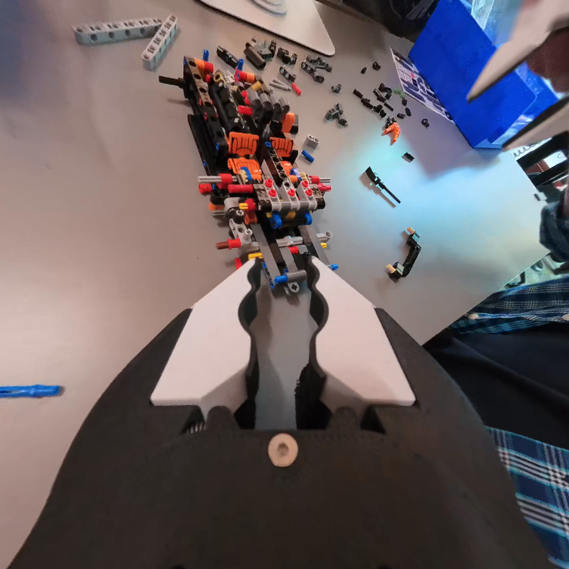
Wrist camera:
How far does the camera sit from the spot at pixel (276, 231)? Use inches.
approximately 7.4in
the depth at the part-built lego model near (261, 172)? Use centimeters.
approximately 18.6cm
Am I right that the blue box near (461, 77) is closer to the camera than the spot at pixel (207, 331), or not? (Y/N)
N
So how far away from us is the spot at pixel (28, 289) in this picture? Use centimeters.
approximately 12.6cm
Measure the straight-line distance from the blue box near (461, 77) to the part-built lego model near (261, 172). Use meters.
approximately 0.554m
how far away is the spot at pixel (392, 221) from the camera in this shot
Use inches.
approximately 11.1in
